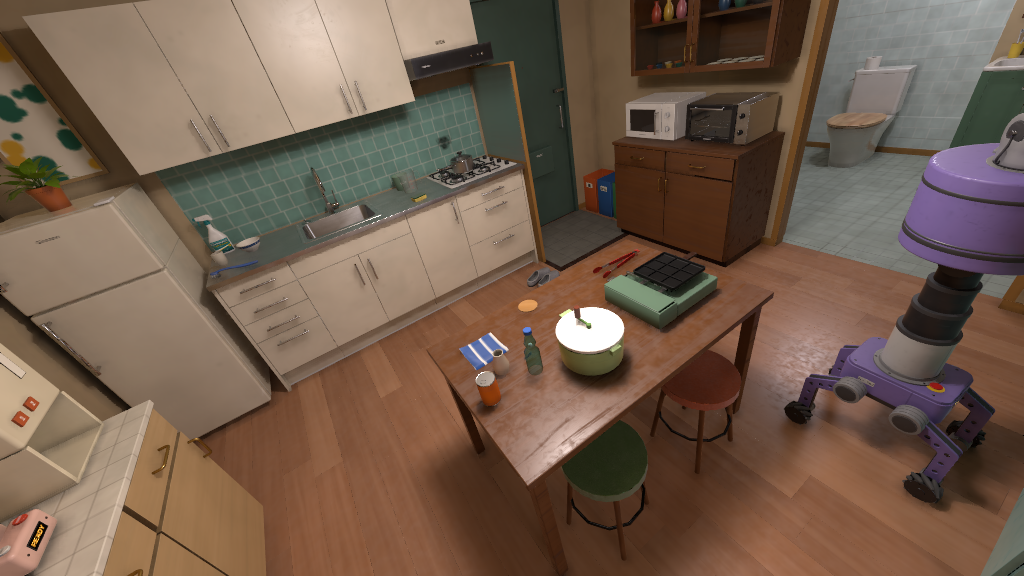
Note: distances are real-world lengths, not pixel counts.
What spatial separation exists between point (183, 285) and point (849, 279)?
4079 millimetres

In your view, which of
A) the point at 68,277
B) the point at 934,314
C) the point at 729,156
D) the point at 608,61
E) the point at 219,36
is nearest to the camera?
the point at 934,314

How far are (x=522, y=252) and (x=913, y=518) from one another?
262.2 cm

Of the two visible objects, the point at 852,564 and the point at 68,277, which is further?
the point at 68,277

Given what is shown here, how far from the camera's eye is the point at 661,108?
2.759 meters

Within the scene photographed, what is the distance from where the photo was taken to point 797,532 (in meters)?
1.403

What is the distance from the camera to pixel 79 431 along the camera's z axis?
1.301 meters

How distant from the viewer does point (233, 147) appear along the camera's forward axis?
2144 millimetres

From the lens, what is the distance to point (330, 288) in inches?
98.16

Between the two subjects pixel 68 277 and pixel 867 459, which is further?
pixel 68 277

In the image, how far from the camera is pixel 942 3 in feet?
10.588

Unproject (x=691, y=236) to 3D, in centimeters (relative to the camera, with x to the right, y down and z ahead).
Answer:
(138.9, -39.9, 288.8)

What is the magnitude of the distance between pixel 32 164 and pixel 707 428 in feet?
11.328

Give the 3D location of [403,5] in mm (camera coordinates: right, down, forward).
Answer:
(-685, -1783, 2355)

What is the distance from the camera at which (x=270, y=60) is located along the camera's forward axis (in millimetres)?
2089

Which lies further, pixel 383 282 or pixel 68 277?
pixel 383 282

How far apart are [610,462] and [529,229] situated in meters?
2.228

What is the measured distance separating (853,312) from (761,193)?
3.186 ft

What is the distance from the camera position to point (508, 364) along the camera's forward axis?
1360 mm

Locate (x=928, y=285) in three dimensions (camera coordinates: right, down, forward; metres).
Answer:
(1.399, -0.008, 1.254)

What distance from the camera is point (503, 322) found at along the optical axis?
5.319 ft

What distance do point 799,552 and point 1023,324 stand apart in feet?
6.211

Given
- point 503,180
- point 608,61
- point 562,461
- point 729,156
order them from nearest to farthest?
1. point 562,461
2. point 729,156
3. point 503,180
4. point 608,61
